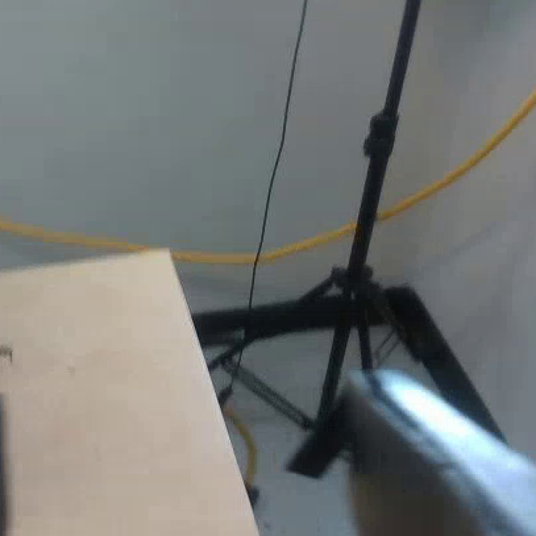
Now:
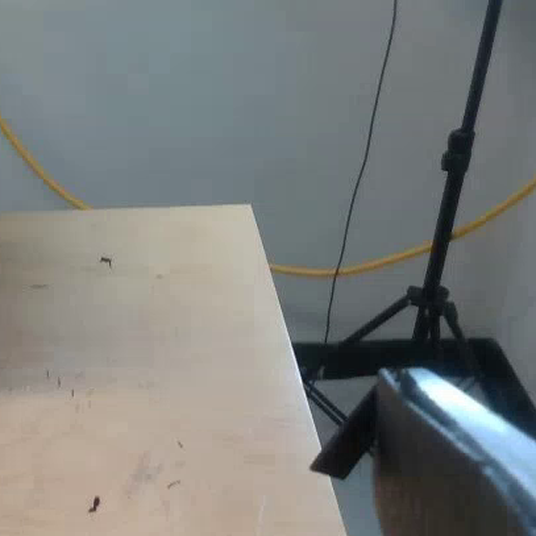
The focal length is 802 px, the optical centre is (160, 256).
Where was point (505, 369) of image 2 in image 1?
[423, 318]
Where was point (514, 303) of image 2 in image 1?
[431, 255]
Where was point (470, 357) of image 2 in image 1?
[392, 319]
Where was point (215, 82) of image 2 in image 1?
[109, 60]
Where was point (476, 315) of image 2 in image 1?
[391, 267]
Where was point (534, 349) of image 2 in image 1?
[453, 303]
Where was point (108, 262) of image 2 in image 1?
[8, 355]
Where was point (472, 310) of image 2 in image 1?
[389, 262]
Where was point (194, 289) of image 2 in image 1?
[114, 385]
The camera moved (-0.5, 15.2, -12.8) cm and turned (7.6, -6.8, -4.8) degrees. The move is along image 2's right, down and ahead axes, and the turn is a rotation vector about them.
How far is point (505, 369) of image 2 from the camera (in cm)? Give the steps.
Same point in image 1: (423, 318)
Lens distortion: small
Without the rotation = (423, 318) rotated by (-7.6, 6.8, 4.8) degrees = (529, 460)
Parallax in y = 460 - 369 = 91 px
Pixels from centre = 460 - 256 = 204 px
Depth = (focal length · move down - pixels from centre · move ahead) / parallax = (802 · 15.2 - 204 · (-12.8)) / 91 = (12190.4 - (-2611.2)) / 91 = 14801.6 / 91 = 162.7 cm
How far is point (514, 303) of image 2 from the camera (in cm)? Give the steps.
Same point in image 1: (431, 255)
Lens distortion: small
Without the rotation = (431, 255) rotated by (-7.6, 6.8, 4.8) degrees = (540, 393)
Parallax in y = 393 - 303 = 90 px
Pixels from centre = 393 - 256 = 137 px
Depth = (focal length · move down - pixels from centre · move ahead) / parallax = (802 · 15.2 - 137 · (-12.8)) / 90 = (12190.4 - (-1753.6)) / 90 = 13944 / 90 = 154.9 cm
